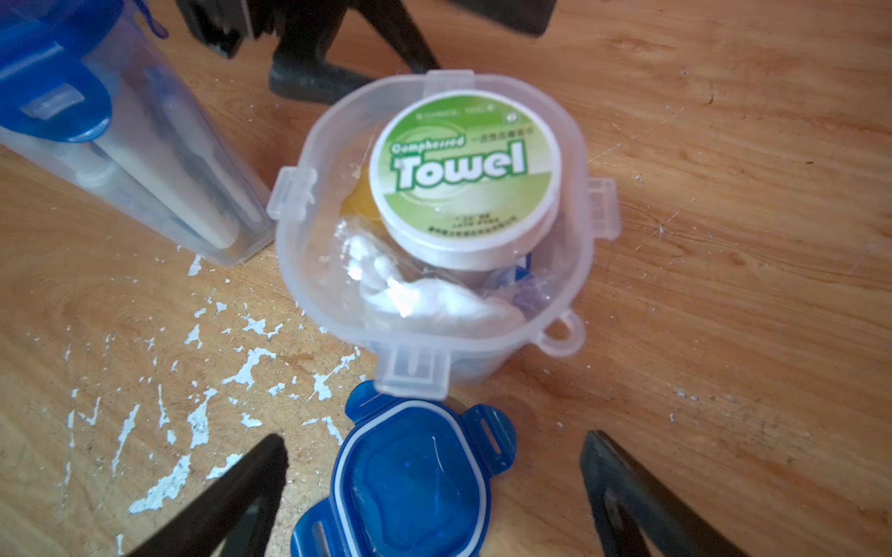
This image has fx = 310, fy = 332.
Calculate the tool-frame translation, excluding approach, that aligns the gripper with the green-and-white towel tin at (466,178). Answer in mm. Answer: You'd move 8 millimetres right and 70 millimetres up.
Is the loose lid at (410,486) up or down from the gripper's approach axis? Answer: Move down.
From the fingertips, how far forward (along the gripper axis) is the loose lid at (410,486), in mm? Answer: About 36 millimetres, forward only.
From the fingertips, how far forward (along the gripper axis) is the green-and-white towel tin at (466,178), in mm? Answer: About 30 millimetres, forward only.
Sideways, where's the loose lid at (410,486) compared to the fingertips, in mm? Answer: Just about 14 millimetres left.
